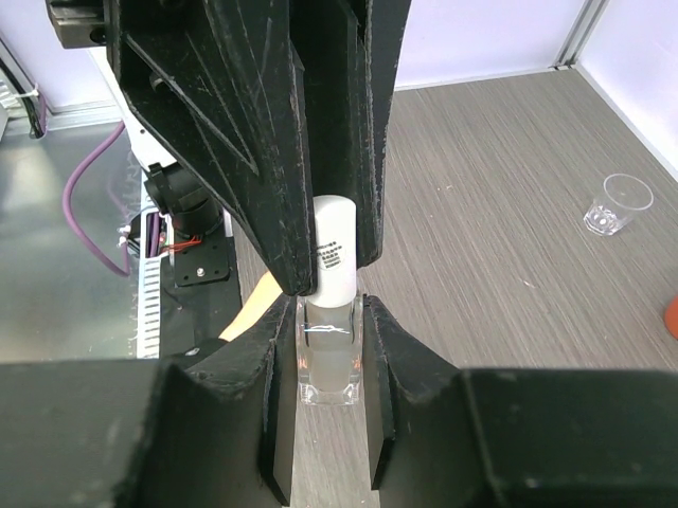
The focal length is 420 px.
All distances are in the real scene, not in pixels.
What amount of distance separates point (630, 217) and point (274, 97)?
2.039ft

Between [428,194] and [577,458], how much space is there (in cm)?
62.2

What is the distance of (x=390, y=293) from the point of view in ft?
1.772

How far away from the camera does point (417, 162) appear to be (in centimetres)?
66.7

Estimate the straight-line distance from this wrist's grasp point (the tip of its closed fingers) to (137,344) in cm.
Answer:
43.2

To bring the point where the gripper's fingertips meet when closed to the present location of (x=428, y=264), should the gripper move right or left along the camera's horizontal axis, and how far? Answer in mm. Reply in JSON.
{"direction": "right", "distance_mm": 122}

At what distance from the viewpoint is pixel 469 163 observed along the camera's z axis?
0.668 metres

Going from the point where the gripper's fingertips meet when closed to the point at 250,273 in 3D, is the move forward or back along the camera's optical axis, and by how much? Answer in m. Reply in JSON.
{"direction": "forward", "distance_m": 0.401}

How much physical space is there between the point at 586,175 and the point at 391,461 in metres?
0.729

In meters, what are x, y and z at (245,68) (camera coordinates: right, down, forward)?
(-0.019, -0.038, 0.084)

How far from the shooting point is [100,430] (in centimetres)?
3.2

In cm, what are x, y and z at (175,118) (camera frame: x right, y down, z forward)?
(-4.9, -4.0, 12.2)

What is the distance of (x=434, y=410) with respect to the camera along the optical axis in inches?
1.73

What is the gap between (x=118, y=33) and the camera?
0.331ft

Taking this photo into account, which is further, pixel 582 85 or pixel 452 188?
pixel 582 85

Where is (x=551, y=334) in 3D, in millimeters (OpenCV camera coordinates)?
(263, 102, 514)

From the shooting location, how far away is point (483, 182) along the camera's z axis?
0.646m

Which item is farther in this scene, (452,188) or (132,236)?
(452,188)

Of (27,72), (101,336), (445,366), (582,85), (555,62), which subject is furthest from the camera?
(555,62)

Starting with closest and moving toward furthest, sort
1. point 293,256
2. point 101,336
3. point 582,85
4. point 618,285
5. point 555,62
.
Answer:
point 293,256
point 101,336
point 618,285
point 582,85
point 555,62

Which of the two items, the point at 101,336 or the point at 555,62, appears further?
the point at 555,62

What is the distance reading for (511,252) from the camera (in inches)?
22.73

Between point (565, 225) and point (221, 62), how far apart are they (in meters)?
0.621

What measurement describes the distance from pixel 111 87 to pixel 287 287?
410mm

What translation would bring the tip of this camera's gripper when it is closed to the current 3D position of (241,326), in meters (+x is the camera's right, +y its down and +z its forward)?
(-0.110, 0.065, 0.320)

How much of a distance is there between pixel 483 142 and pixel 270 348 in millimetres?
688

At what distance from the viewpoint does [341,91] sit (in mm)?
102
